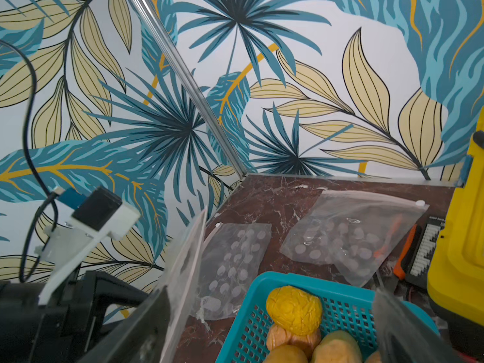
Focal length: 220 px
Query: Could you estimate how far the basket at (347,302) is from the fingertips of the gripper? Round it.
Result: 27 cm
